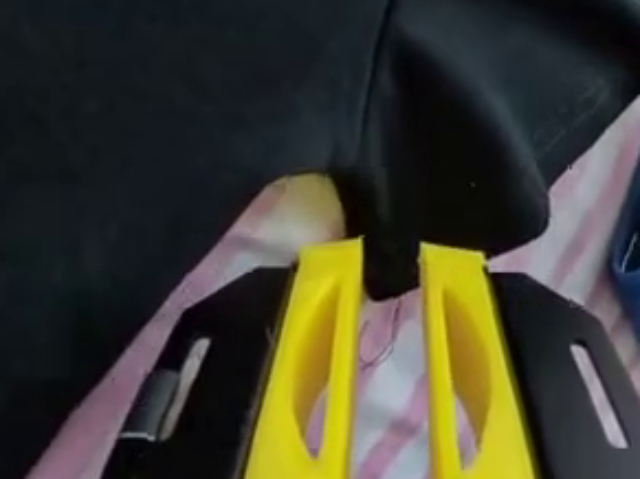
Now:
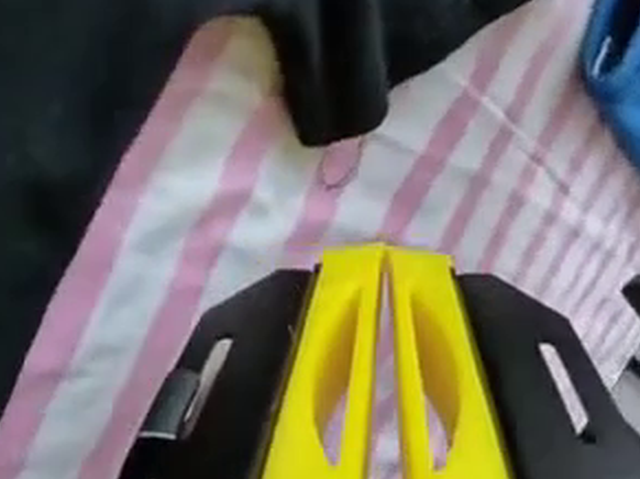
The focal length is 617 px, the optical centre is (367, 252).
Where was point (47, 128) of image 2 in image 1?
[103, 244]
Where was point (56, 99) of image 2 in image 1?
[117, 218]
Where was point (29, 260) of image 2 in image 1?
[57, 377]
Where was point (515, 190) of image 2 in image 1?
hidden
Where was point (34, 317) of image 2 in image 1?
[49, 438]
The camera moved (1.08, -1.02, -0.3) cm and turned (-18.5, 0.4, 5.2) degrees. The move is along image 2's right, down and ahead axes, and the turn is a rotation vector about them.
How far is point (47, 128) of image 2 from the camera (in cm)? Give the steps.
Match in image 1: (103, 244)
Lens distortion: too large to triangulate
Depth by eye ≈ 13.4 cm
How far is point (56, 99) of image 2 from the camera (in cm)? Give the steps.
Match in image 1: (117, 218)
Lens distortion: too large to triangulate
Depth by eye ≈ 13.2 cm
